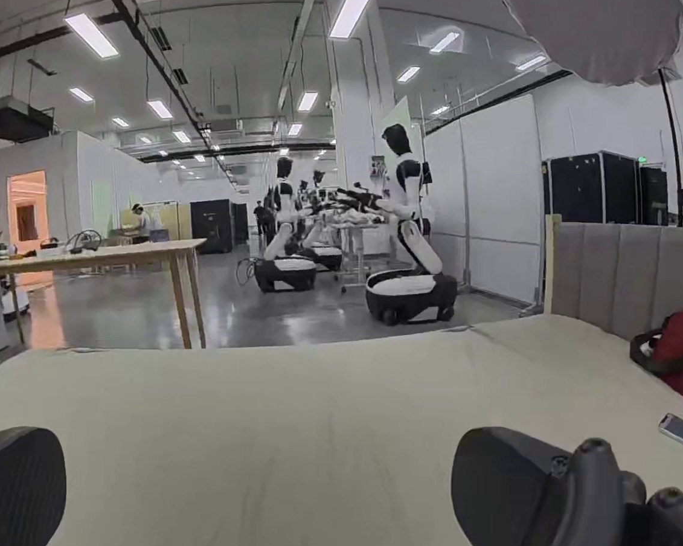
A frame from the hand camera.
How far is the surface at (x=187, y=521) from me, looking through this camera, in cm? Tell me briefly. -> Close to 35.3 centimeters.
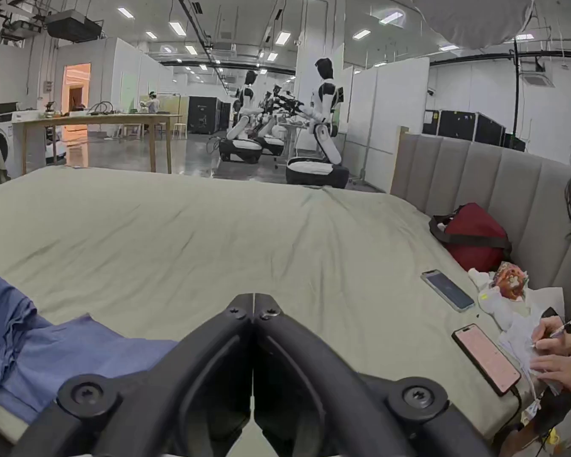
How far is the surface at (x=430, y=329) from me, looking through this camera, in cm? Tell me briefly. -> Close to 37.3 centimeters.
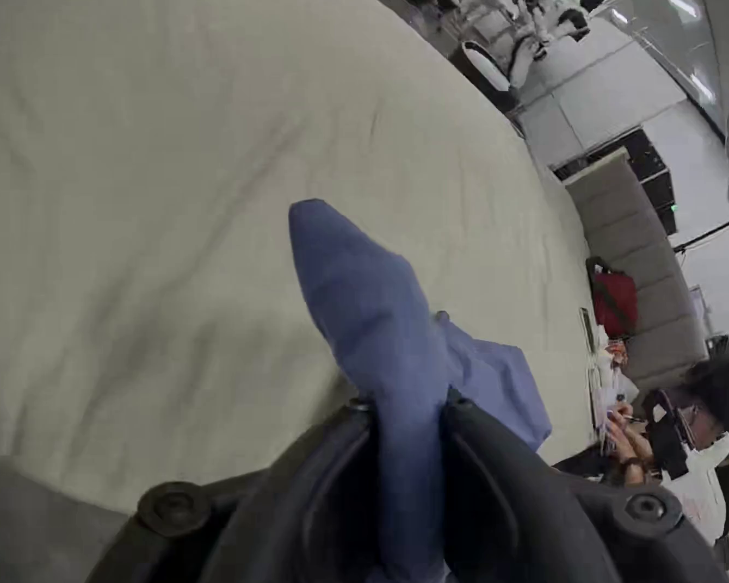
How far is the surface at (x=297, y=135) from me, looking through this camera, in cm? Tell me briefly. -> Close to 31.4 centimeters.
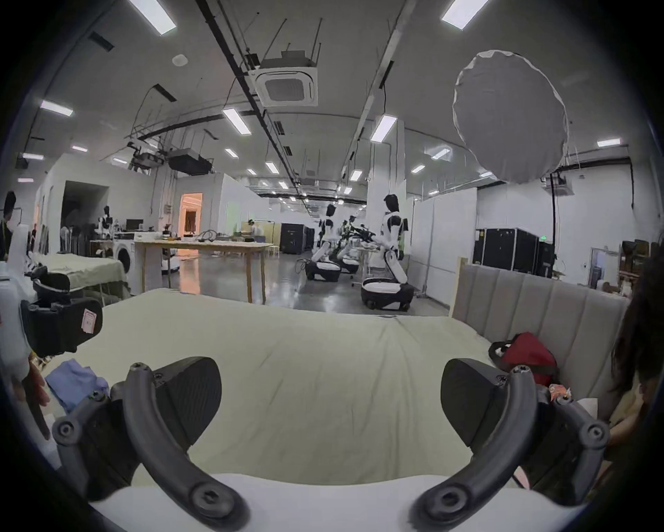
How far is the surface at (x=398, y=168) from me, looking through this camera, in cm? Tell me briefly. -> Close to 560.2 centimeters.
